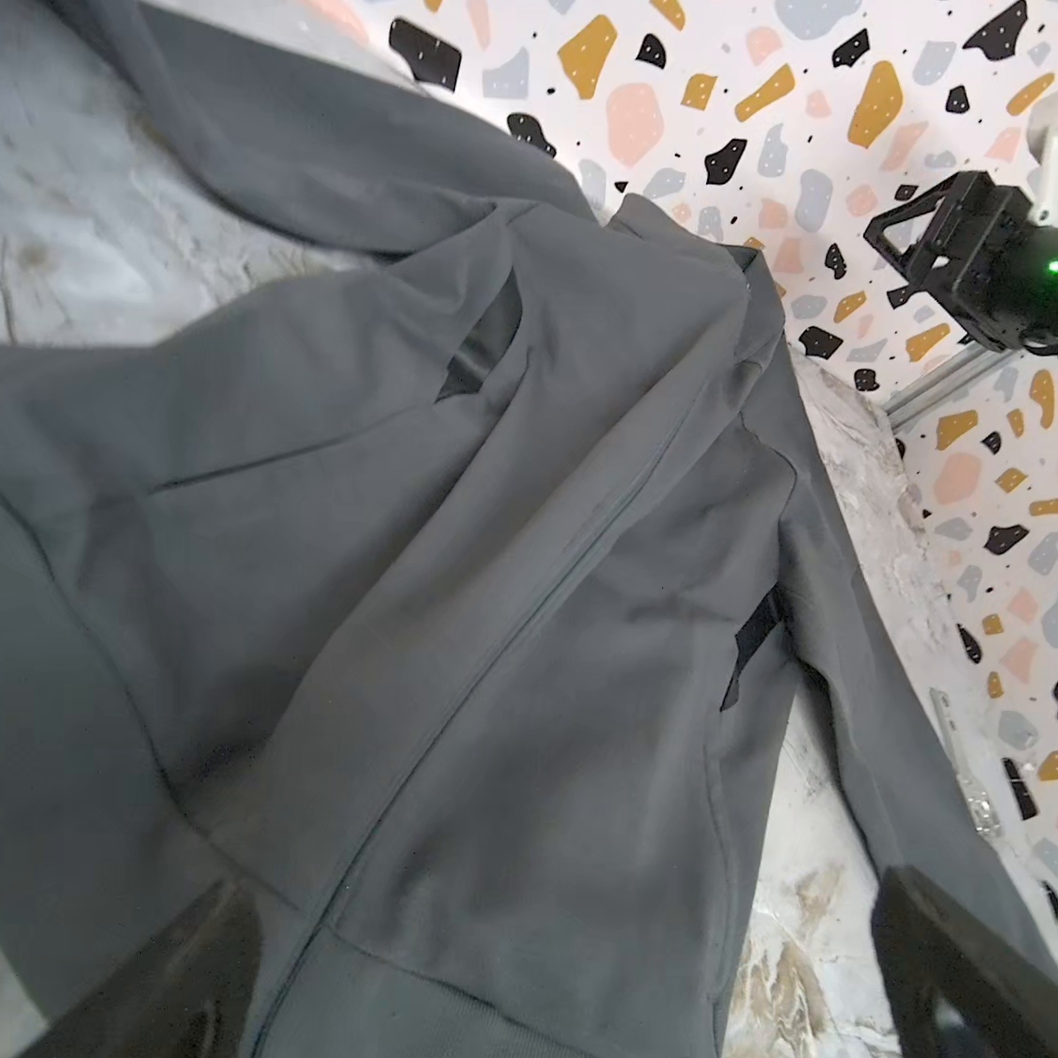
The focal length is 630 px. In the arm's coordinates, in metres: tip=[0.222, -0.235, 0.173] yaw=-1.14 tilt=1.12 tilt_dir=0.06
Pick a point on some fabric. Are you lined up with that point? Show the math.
Fabric: at (146, 633)
Where the gripper would land, going straight down: (306, 939)
Error right in the picture ≈ -0.057 m
Error up in the picture ≈ 0.081 m
Picture right, in the arm's axes = (cos(yaw), sin(yaw)) = (cos(-1.14), sin(-1.14)) = (0.418, -0.909)
Picture up, in the arm's axes = (-sin(yaw), cos(yaw)) = (0.909, 0.418)
Move = error right * picture right + error up * picture up = -0.057 * (0.418, -0.909) + 0.081 * (0.909, 0.418) = (0.050, 0.086) m
New position = tip + move = (0.222, -0.235) + (0.050, 0.086) = (0.272, -0.149) m
Distance to move = sqrt(0.050^2 + 0.086^2) = 0.099 m
Lined up (within 0.02 m)? 0.099 >= 0.02, so no
